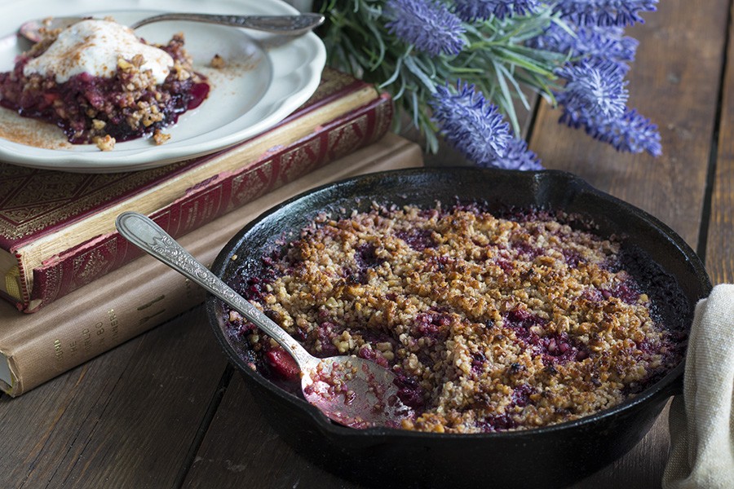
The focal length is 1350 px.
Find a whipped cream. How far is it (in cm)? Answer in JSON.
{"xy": [96, 52], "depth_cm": 72.9}
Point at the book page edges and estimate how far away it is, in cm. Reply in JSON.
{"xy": [186, 183], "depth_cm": 72.9}
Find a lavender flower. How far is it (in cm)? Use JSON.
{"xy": [589, 43], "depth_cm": 83.7}
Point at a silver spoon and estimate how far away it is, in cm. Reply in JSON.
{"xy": [231, 20], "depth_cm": 79.7}
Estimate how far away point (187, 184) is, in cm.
73.0
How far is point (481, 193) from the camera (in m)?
0.72
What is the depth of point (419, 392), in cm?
62.2
